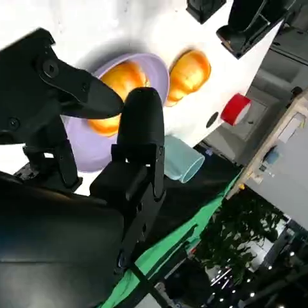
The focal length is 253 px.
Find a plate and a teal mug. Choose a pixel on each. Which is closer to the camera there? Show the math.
Plate: at (157, 71), depth ≈ 37.1 cm
Teal mug: at (180, 164), depth ≈ 54.4 cm
Comparison: 37.1 < 54.4
Closer to the camera: plate
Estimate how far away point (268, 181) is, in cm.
249.4
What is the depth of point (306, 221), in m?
2.53
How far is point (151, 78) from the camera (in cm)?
38.1
